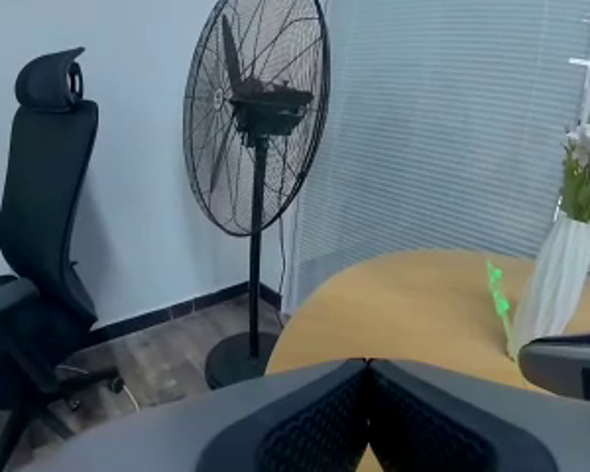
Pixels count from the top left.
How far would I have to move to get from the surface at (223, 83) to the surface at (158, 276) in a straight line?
0.949 metres
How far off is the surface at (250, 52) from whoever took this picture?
0.815 metres
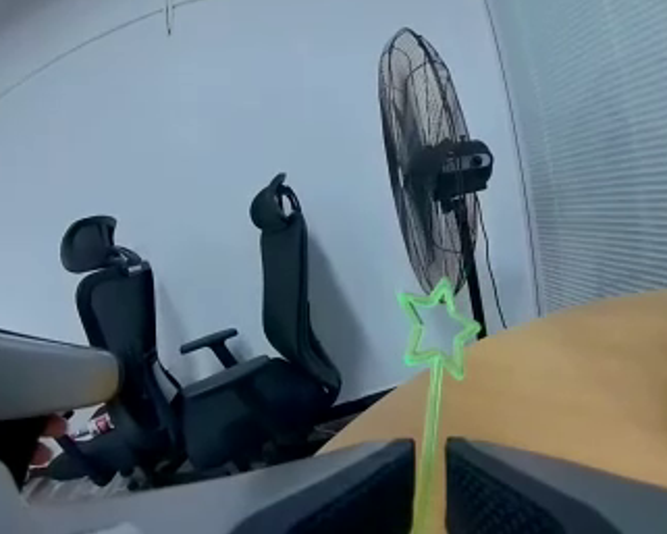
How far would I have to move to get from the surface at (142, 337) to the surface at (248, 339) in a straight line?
0.459 metres
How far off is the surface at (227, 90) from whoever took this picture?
1.333 metres
